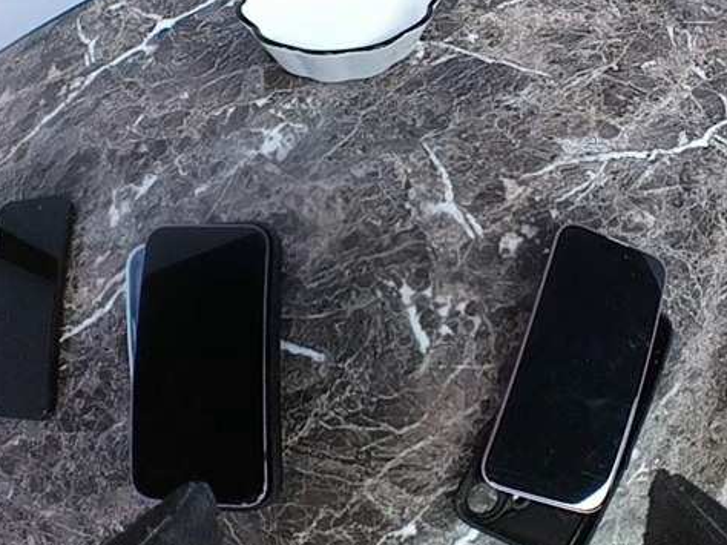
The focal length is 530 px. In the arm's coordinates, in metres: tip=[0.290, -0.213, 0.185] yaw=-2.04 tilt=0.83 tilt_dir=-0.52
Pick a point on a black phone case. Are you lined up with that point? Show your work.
Black phone case: at (16, 360)
Going straight down, the gripper lands at: (412, 480)
Offset right in the image ≈ -0.248 m
Offset up in the image ≈ 0.048 m
Image right, in the arm's axes = (cos(yaw), sin(yaw)) = (cos(-2.04), sin(-2.04)) = (-0.452, -0.892)
Image up, in the arm's axes = (-sin(yaw), cos(yaw)) = (0.892, -0.452)
Move = offset right × image right + offset up × image up = -0.248 × (-0.452, -0.892) + 0.048 × (0.892, -0.452) = (0.155, 0.200) m
New position = tip + move = (0.290, -0.213) + (0.155, 0.200) = (0.445, -0.013) m
Length of the move = √(0.155² + 0.200²) = 0.253 m
Lined up (within 0.02 m)? 0.253 ≥ 0.02, so no
